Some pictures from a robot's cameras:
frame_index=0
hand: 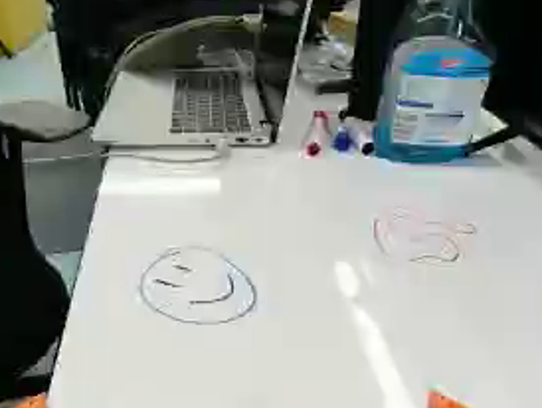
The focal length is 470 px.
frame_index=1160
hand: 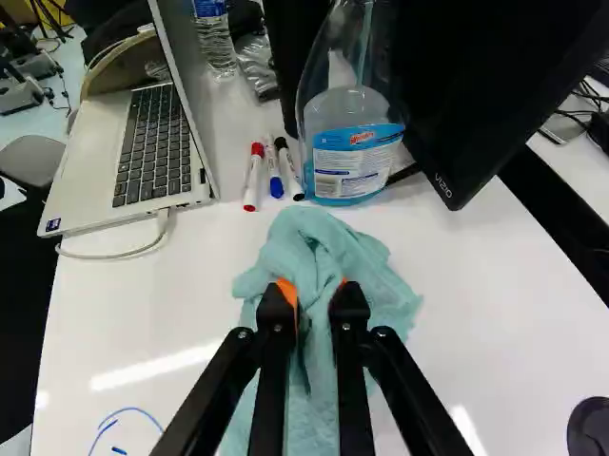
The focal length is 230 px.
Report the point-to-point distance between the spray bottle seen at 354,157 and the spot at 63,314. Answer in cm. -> approximately 35.8 centimeters
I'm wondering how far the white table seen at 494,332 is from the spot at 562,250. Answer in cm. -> approximately 15.4 centimeters
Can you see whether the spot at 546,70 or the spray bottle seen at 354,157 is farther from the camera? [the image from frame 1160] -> the spray bottle seen at 354,157
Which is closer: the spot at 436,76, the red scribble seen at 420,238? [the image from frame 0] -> the red scribble seen at 420,238
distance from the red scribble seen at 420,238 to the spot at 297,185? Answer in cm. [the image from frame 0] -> approximately 14.5 centimeters
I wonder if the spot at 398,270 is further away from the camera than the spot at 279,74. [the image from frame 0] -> no
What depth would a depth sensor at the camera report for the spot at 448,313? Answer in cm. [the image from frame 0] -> approximately 35.6 centimeters
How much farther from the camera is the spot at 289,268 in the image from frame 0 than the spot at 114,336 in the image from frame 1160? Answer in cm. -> 16.1 centimeters
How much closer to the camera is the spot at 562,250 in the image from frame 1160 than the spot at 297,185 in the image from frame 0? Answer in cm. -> 25.2 centimeters
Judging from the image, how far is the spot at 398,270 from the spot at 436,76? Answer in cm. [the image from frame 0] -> approximately 24.6 centimeters
